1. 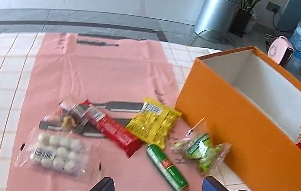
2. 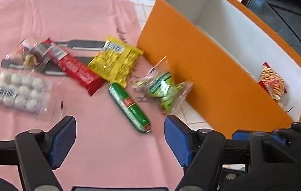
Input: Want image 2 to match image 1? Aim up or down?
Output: up
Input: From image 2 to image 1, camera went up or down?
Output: up
